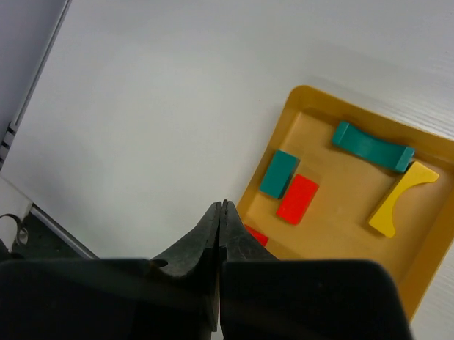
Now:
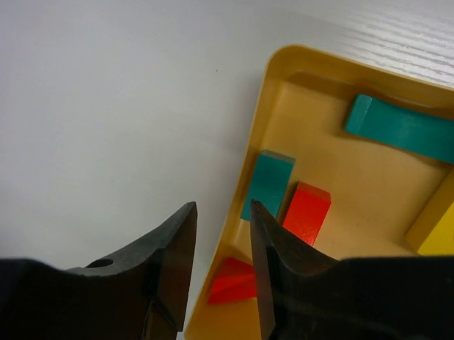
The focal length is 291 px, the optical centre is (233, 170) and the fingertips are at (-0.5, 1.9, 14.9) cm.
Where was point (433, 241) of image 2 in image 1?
[378, 218]
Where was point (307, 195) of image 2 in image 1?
[301, 183]
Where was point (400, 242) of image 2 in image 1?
[360, 223]
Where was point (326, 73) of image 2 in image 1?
[325, 108]
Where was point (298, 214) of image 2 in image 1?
[293, 193]
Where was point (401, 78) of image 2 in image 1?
[368, 113]
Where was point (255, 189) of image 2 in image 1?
[269, 174]
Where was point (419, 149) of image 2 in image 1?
[376, 159]
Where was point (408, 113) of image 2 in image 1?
[371, 138]
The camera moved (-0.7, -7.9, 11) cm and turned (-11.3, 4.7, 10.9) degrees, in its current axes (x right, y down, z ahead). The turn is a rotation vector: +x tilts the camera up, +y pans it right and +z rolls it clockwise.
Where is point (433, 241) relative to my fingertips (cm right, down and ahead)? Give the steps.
Match in image 1: (378, 218)
Lens distortion: small
With the camera's turn undone = (378, 218) rotated by (11.3, -4.7, -10.9) degrees = (350, 135)
Disparity in y = 135 - 241 = -106 px
Pixels from centre = 135 - 170 = -35 px
Depth = (focal length * move down - pixels from centre * move ahead) / disparity = (291 * (-7.9) - (-35) * 11) / (-106) = (-2298.9 - (-385)) / (-106) = -1913.9 / (-106) = 18.1 cm
Right of the camera: about 12.6 cm
Down from the camera: about 4.5 cm
From the fingertips = (right, down, depth) - fingertips = (12.6, 4.5, 18.1) - (-0.5, 1.9, 14.9) = (13.1, 2.6, 3.2) cm
Between the fingers? no
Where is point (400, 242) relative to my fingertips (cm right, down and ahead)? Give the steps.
Match in image 1: (360, 223)
Lens distortion: small
With the camera's turn undone = (360, 223) rotated by (11.3, -4.7, -10.9) degrees = (334, 143)
Disparity in y = 143 - 242 = -99 px
Pixels from centre = 143 - 170 = -27 px
Depth = (focal length * move down - pixels from centre * move ahead) / disparity = (291 * (-7.9) - (-27) * 11) / (-99) = (-2298.9 - (-297)) / (-99) = -2001.9 / (-99) = 20.2 cm
Right of the camera = (x - centre x) * depth / focal length = (400 - 233) * 20.2 / 291 = 11.6 cm
Down from the camera = (y - centre y) * depth / focal length = (242 - 170) * 20.2 / 291 = 5.0 cm
From the fingertips = (right, down, depth) - fingertips = (11.6, 5.0, 20.2) - (-0.5, 1.9, 14.9) = (12.1, 3.1, 5.3) cm
Between the fingers? no
